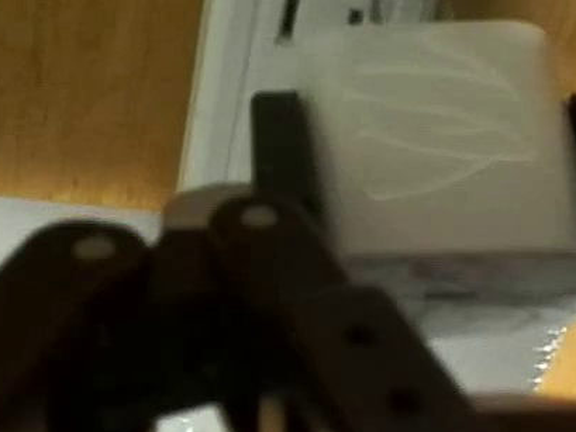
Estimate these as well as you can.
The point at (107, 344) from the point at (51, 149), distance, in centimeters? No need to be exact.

My estimate is 13 cm.

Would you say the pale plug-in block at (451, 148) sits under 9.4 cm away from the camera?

no

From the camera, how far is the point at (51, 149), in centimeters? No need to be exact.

Maybe 24 cm.

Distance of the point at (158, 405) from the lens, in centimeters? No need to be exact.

The camera is 12 cm from the point at (158, 405).

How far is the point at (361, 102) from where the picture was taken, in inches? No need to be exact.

Approximately 6 in.

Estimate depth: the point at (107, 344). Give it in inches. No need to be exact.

Maybe 4 in.

